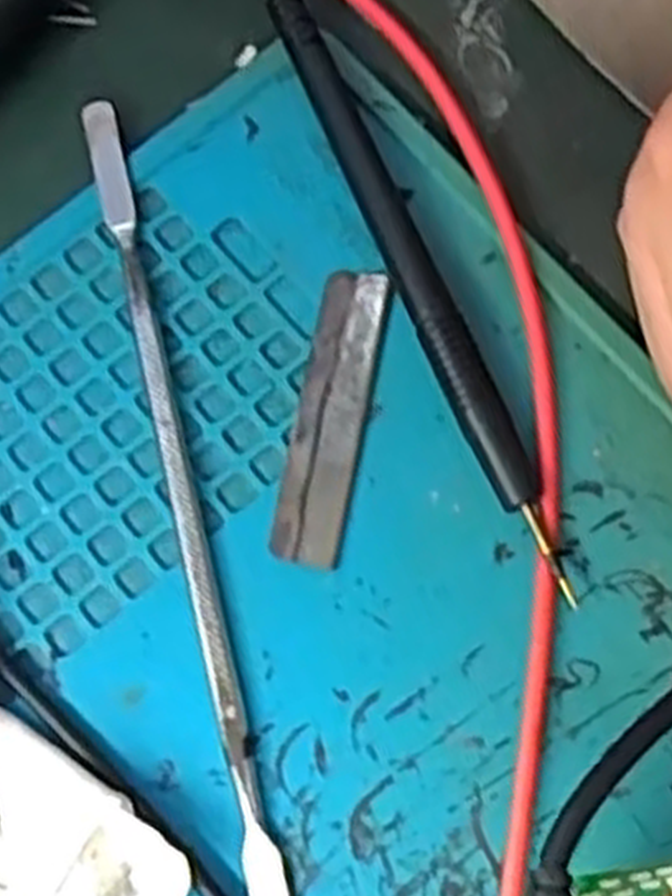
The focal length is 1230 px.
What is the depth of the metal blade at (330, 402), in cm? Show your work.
Endpoints: (363, 272), (299, 563)
Actual size ≈ 5.6 cm
Size in the image = √((363 − 299)² + (563 − 272)²) = 298 px
Distance from the camera = focal length × actual size ÷ size in the image = 1230 × 5.6 ÷ 298 = 23.1 cm
